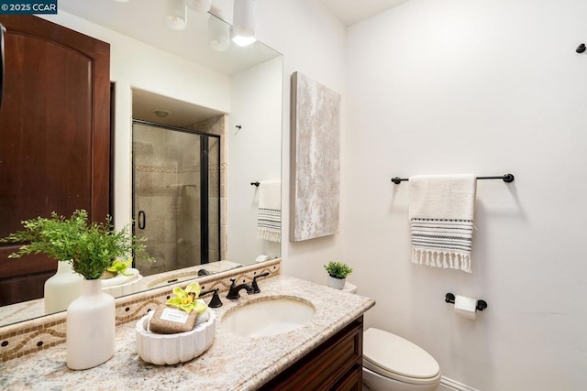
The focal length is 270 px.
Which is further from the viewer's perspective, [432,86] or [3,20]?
[432,86]

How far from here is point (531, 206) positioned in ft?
4.57

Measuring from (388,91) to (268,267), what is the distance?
143cm

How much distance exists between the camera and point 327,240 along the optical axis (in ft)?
6.38

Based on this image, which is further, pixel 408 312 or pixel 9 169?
pixel 408 312

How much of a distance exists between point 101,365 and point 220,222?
72cm

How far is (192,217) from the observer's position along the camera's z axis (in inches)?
47.2

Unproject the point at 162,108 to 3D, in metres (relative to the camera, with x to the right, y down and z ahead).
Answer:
(-0.52, -0.35, 1.08)

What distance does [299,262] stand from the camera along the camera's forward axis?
1.70 meters

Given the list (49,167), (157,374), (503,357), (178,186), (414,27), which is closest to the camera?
(157,374)

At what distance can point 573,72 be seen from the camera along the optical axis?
4.27ft

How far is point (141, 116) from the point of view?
3.32 ft

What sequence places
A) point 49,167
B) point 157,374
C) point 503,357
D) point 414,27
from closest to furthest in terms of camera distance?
point 157,374, point 49,167, point 503,357, point 414,27

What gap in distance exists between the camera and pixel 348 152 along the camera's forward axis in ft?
6.78

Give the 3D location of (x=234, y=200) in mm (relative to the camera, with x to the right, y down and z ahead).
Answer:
(-306, 24, 1399)

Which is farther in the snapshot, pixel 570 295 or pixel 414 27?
pixel 414 27

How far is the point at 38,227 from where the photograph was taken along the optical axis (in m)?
0.76

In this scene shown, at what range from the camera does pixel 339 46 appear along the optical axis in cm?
203

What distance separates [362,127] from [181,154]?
1343 millimetres

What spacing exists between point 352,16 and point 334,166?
1.10 meters

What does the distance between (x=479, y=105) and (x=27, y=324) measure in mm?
2146

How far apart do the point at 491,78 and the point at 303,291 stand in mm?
1547

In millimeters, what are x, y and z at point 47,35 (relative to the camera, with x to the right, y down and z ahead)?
(-738, -481, 812)
